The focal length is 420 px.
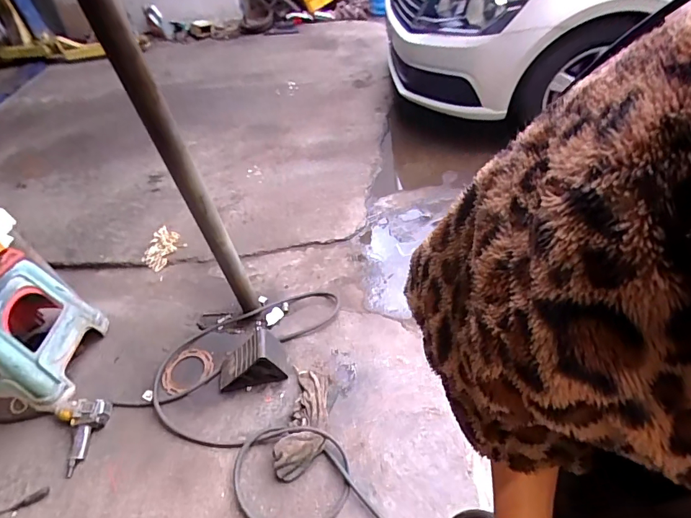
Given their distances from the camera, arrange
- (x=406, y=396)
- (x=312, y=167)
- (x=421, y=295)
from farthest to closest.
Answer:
(x=312, y=167), (x=406, y=396), (x=421, y=295)

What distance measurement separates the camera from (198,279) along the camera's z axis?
6.534ft

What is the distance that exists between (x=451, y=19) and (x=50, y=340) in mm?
2012

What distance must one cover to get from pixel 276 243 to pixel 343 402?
35.43 inches

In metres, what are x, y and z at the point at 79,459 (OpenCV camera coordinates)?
(-0.877, 0.662, 1.385)

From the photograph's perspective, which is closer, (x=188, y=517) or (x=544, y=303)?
(x=544, y=303)

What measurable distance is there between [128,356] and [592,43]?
2262 millimetres

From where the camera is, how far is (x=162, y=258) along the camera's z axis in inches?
80.02

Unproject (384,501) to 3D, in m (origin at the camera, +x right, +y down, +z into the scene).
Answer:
(0.112, 0.704, 1.217)

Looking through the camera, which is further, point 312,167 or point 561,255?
point 312,167

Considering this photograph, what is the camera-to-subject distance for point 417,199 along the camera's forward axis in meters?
2.20

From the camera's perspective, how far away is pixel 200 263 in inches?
81.09

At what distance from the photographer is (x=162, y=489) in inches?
51.87

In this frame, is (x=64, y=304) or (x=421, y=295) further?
(x=64, y=304)

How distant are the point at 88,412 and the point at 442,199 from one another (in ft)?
5.65

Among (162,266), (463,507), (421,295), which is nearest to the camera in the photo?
(421,295)

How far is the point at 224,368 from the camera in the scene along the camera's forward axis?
156.8cm

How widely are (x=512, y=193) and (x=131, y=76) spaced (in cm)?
99.2

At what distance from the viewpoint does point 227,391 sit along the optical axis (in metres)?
1.51

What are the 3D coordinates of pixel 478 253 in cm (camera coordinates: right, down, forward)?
(7.3, -0.3, 23.2)

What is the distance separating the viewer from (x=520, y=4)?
1649 millimetres

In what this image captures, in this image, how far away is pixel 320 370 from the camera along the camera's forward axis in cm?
151.6

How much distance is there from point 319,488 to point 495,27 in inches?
72.74
